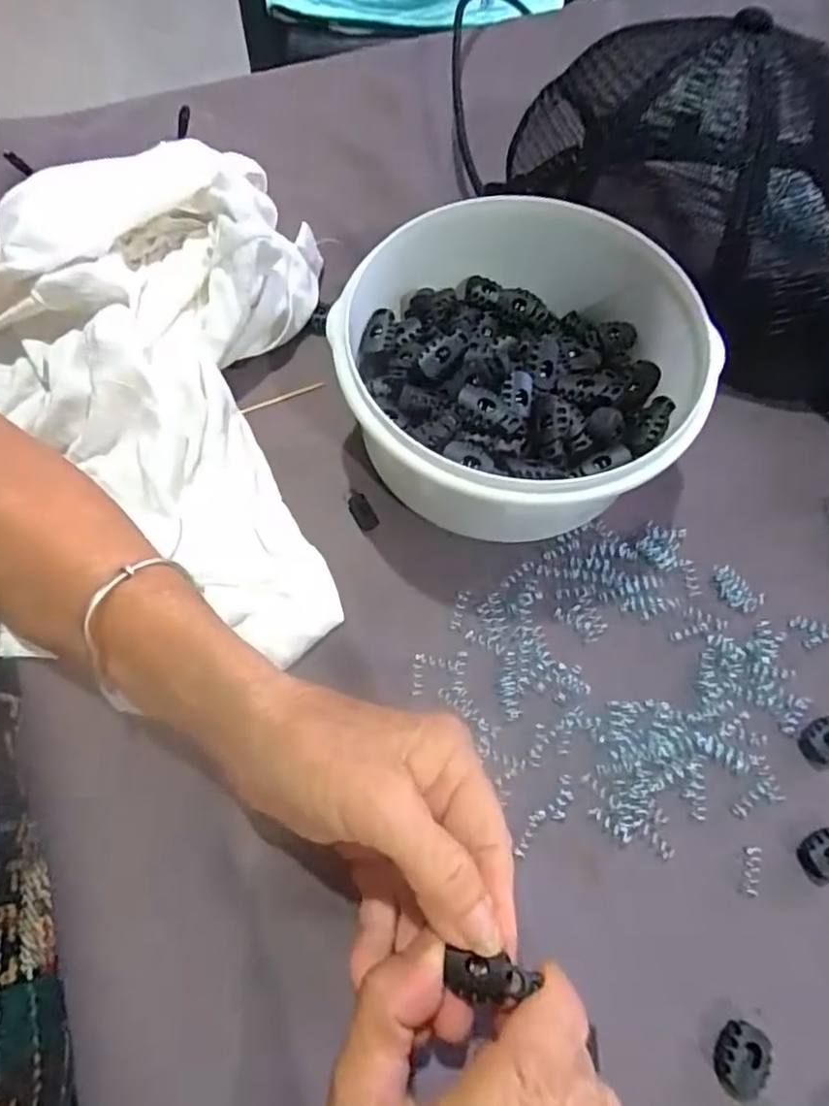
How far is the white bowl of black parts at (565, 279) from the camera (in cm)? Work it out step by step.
Edges: (332, 365), (724, 365)
Physical size ~ 19.0 cm
Apparent size = 724 - 332 = 392 px
Focal length ~ 630 px
Distance = focal length * physical size / apparent size = 630 * 19.0 / 392 = 30.5 cm
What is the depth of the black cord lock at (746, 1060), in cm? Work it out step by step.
Edges: (742, 1019), (742, 1102)
Physical size ~ 3.0 cm
Apparent size = 1102 - 1019 = 83 px
Distance = focal length * physical size / apparent size = 630 * 3.0 / 83 = 22.8 cm
